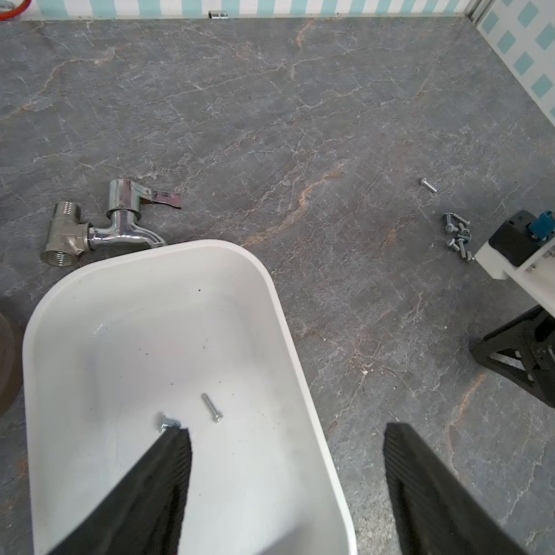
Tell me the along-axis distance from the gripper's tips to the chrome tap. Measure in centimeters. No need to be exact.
18

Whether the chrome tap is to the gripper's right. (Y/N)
N

